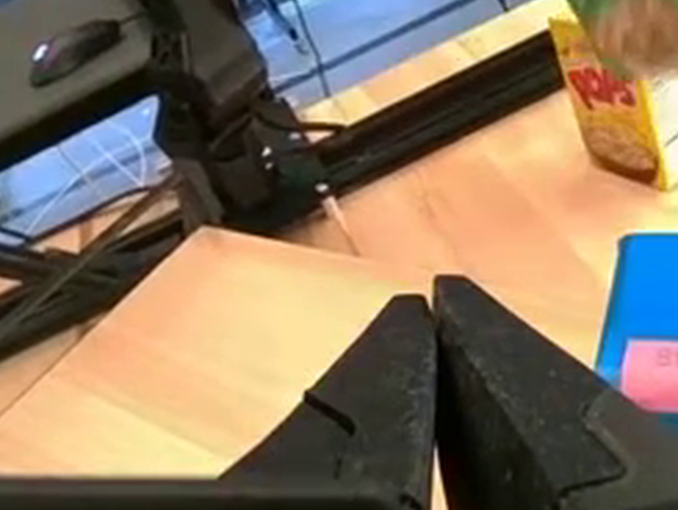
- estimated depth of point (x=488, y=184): 67.4 cm
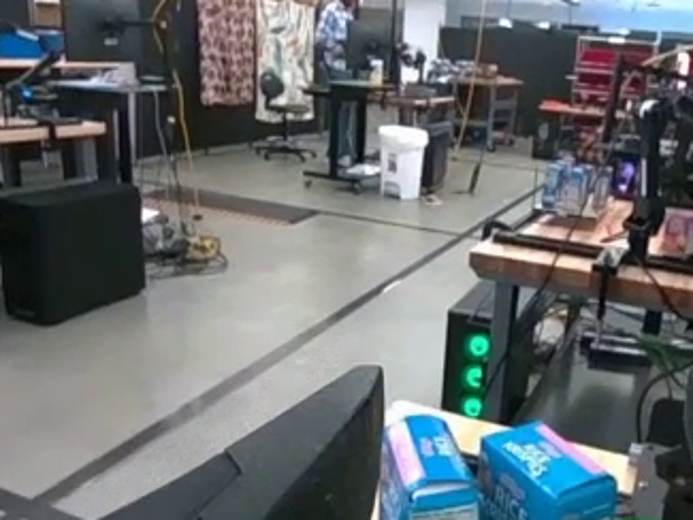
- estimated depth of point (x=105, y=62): 396.8 cm
